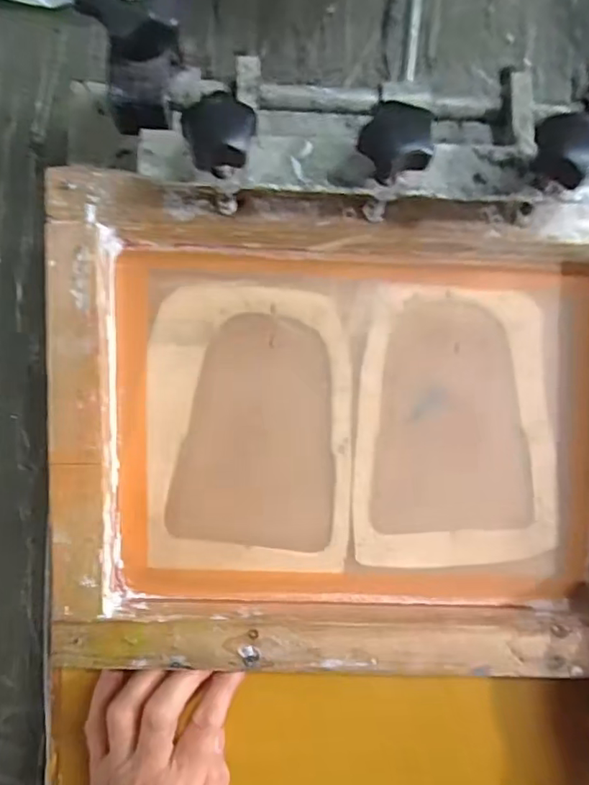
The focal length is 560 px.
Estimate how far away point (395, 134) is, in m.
0.243
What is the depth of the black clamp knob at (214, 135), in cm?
25.7
